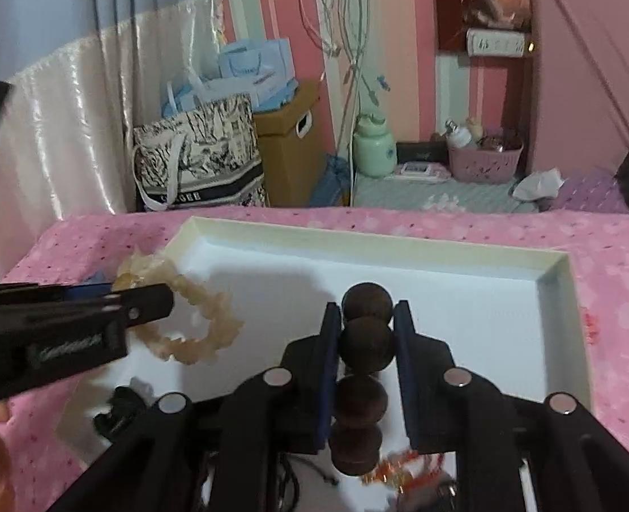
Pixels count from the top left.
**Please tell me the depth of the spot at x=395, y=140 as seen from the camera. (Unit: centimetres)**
90.2

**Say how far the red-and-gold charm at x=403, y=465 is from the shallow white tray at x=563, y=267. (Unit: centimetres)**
17.3

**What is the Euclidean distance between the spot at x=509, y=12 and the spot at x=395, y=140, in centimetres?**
47.2

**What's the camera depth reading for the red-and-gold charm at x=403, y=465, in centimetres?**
16.6

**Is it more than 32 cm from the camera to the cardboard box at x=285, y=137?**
Yes.

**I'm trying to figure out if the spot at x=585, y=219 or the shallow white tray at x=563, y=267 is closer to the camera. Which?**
shallow white tray at x=563, y=267

